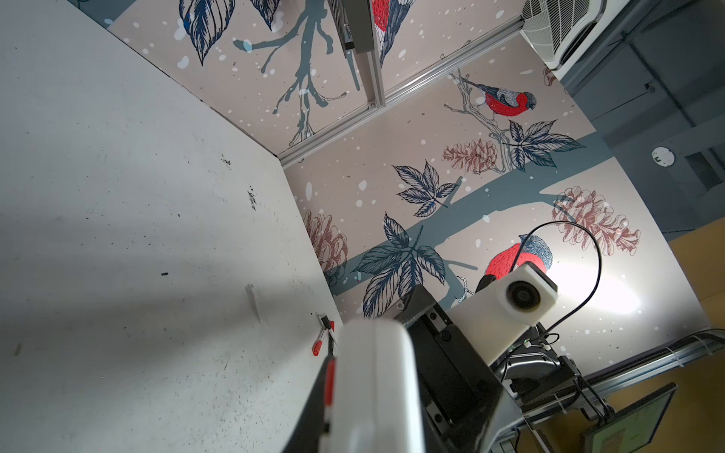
| pixel (128, 267) distance to camera | 11 inches |
| farther from lens, pixel (410, 76) or pixel (148, 308) | pixel (410, 76) |
| pixel (539, 90) vs pixel (112, 209) nearer | pixel (112, 209) |
| straight-line distance pixel (128, 267) to pixel (387, 84) | 33 inches |
| pixel (613, 203) depth (from camera) | 29 inches |
| Euclidean distance pixel (410, 76) to pixel (148, 308) | 36 inches |
| 3D distance between pixel (112, 209) and pixel (613, 203) | 43 inches |
